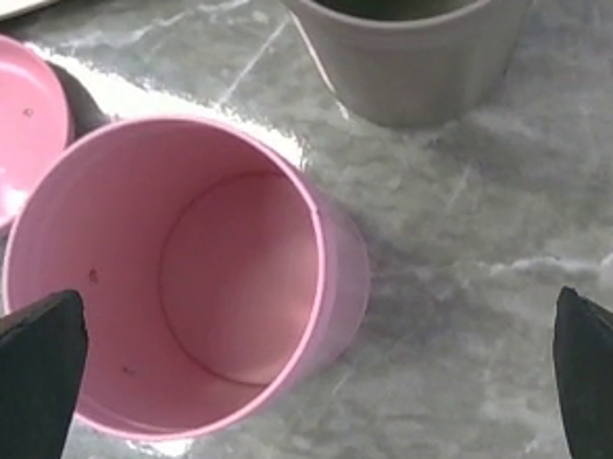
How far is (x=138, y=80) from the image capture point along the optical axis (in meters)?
0.432

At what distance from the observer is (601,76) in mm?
394

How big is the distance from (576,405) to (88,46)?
367 millimetres

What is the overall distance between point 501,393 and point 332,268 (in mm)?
167

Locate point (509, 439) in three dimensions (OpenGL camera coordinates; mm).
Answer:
(97, -100, -389)

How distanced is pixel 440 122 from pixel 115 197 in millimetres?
165

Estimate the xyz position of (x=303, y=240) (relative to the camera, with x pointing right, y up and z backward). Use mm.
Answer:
(-1, -5, -409)

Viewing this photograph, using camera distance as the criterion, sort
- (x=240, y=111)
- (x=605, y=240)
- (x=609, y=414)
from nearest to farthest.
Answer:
(x=609, y=414), (x=605, y=240), (x=240, y=111)

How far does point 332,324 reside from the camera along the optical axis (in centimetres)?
29.6

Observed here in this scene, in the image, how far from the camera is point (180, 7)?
16.96 inches

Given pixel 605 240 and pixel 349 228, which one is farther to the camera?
pixel 605 240

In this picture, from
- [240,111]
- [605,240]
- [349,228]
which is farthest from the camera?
[240,111]

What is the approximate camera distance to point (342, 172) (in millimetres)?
411

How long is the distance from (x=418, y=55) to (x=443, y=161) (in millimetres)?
127

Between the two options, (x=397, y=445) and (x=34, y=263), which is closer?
(x=34, y=263)

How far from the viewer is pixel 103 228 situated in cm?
33.0

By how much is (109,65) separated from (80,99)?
2.3cm

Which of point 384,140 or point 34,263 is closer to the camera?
point 34,263

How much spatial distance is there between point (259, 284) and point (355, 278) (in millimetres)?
82

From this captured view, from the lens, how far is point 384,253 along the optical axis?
0.404 meters

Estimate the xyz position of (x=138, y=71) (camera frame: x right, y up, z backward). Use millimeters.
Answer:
(-88, 83, -432)

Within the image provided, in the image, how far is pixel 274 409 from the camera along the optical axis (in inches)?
16.05

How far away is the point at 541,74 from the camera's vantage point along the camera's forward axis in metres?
0.398
